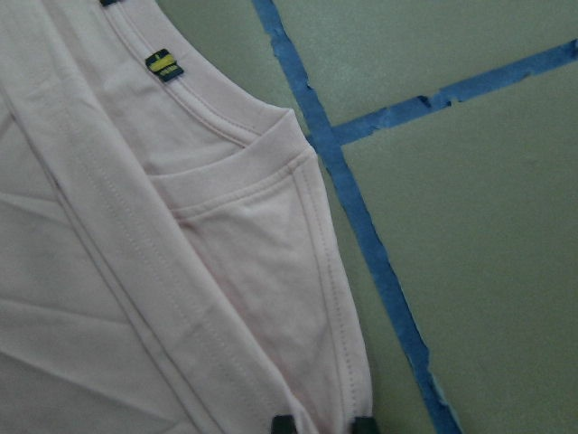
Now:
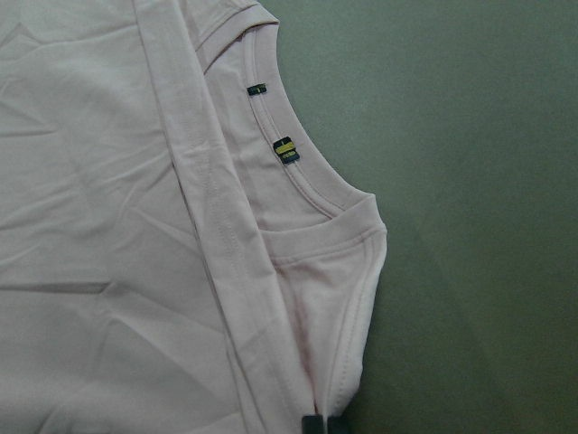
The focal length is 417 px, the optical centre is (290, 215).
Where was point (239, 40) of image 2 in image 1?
out of view
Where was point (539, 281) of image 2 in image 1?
out of view
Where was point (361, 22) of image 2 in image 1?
out of view
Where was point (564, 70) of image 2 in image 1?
out of view
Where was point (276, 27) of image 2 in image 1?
out of view
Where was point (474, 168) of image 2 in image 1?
out of view
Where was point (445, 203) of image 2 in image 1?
out of view
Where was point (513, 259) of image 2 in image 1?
out of view
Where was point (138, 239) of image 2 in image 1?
out of view
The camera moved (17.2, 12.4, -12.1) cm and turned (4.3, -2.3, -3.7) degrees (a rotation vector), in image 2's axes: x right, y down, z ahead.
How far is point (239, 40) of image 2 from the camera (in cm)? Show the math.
Same point in image 1: out of view, so can't triangulate
Estimated depth ≈ 29.3 cm
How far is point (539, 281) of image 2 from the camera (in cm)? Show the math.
Same point in image 1: out of view, so can't triangulate
Estimated depth ≈ 22.9 cm
